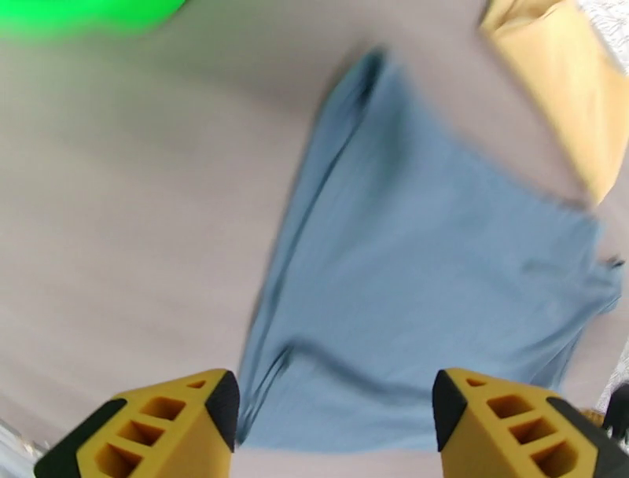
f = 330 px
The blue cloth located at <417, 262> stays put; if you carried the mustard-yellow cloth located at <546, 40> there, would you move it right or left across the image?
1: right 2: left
2: left
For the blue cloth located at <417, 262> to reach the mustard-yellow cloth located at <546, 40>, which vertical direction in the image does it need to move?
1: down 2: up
2: up
